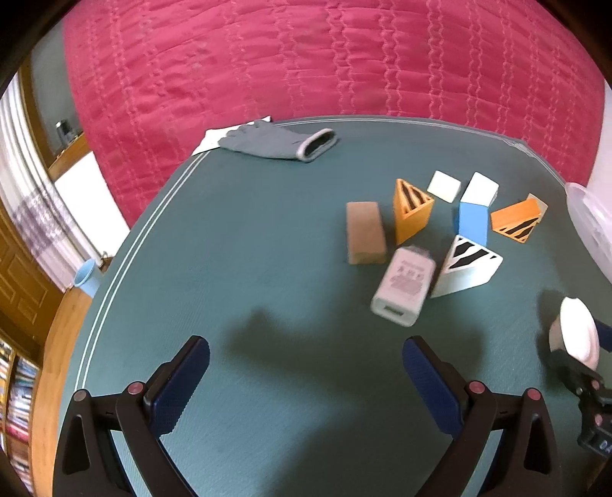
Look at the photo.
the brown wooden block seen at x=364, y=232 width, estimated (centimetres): 3
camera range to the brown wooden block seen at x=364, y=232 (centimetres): 17
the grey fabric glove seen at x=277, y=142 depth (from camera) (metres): 0.30
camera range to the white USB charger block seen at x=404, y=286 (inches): 5
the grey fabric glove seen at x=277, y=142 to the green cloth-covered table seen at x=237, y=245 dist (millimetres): 185
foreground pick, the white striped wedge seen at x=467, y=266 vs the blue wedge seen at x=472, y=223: white striped wedge
